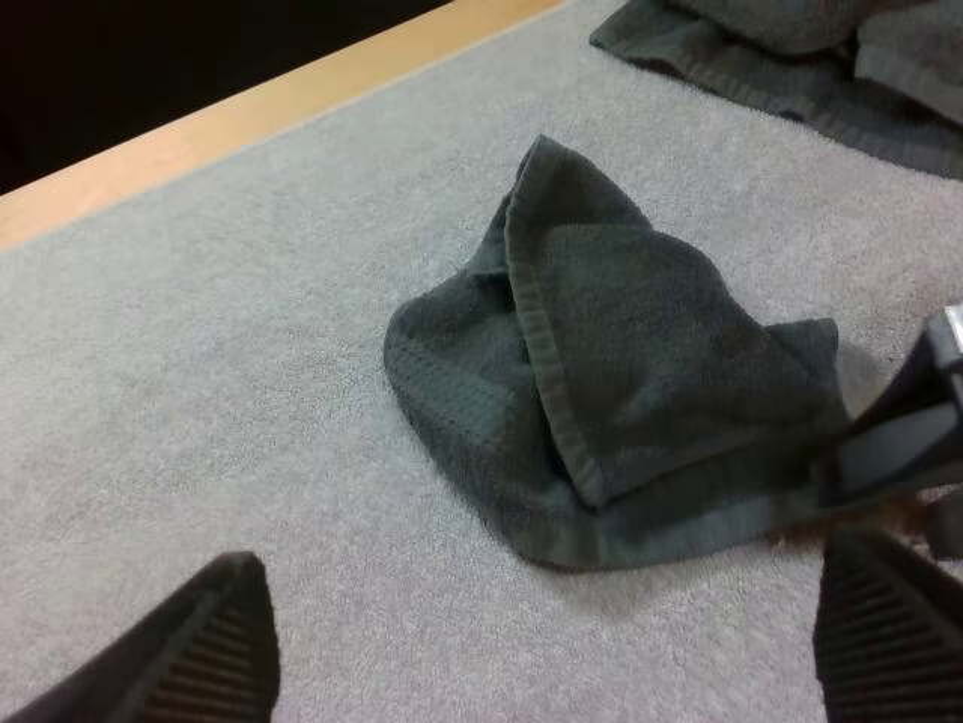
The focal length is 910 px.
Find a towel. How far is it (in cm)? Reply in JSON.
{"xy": [619, 392], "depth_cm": 39.8}
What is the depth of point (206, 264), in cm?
54.0
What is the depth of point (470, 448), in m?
0.394
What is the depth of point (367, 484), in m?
0.443
